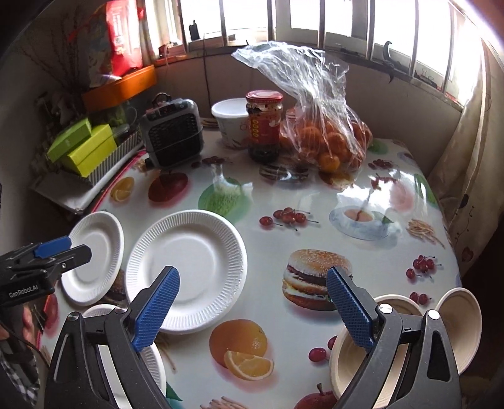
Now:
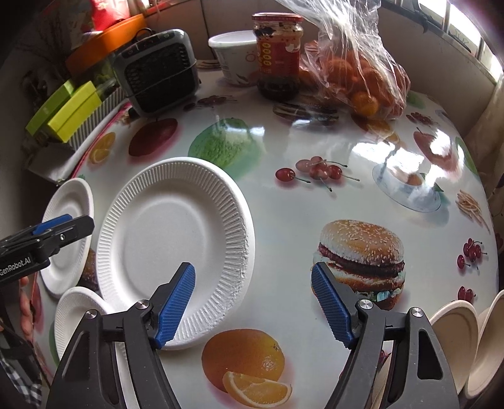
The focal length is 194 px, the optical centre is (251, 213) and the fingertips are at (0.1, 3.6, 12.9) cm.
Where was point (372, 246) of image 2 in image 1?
[326, 266]
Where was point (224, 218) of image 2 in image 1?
[228, 249]
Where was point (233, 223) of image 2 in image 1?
[234, 252]
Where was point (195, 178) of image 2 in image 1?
[207, 224]
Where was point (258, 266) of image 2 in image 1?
[249, 279]
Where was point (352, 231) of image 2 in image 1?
[311, 256]
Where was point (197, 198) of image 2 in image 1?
[209, 236]
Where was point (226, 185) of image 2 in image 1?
[229, 229]
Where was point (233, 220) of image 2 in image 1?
[233, 250]
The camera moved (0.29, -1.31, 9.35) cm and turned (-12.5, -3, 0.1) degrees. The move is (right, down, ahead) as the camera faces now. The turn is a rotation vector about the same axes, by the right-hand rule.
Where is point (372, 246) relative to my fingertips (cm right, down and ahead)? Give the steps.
Match in image 1: (326, 266)
Lens distortion: too large to triangulate
Depth ≈ 14.8 cm
Right of the camera ≈ 10.8 cm
Down from the camera ≈ 2.9 cm
From the fingertips = (right, down, depth) − fingertips = (10.8, 2.9, 14.8) − (0.1, 3.6, 12.9) = (10.7, -0.7, 1.9) cm
Would closing now pinch that exact spot? no
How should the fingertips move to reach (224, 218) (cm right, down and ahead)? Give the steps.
Match in image 1: (228, 249)
Lens distortion: too large to triangulate
Depth ≈ 15.8 cm
Right of the camera = (x − centre x) × depth ÷ focal length = (224 − 251) × 15.8 ÷ 194 = -2.2 cm
Down from the camera = (y − centre y) × depth ÷ focal length = (218 − 213) × 15.8 ÷ 194 = 0.4 cm
From the fingertips = (right, down, depth) − fingertips = (-2.2, 0.4, 15.8) − (0.1, 3.6, 12.9) = (-2.3, -3.2, 2.9) cm
Would closing now pinch that exact spot? no
